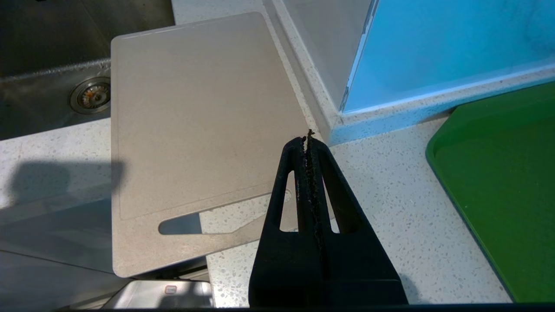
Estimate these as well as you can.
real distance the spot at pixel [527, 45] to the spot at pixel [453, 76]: 85 mm
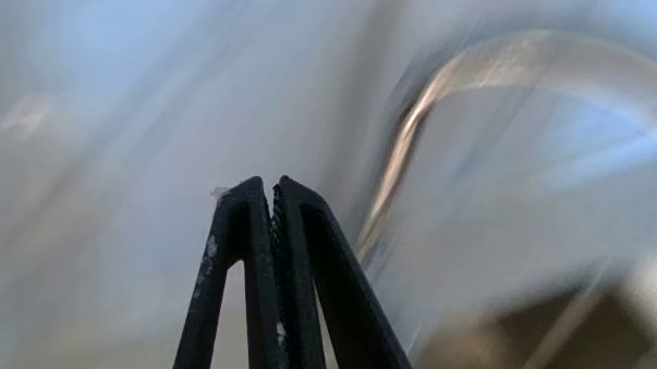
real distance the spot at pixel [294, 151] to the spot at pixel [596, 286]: 323 mm
